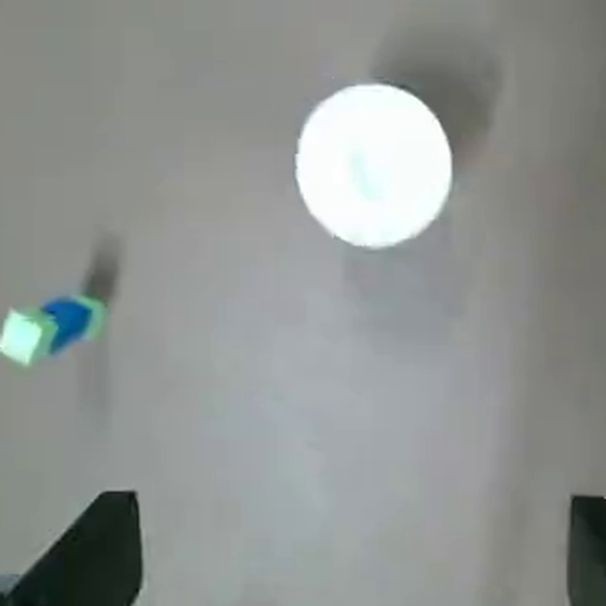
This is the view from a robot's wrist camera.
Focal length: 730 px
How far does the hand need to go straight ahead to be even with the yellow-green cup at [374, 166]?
0.190 m
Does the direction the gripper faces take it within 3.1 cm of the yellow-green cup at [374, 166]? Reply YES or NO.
NO
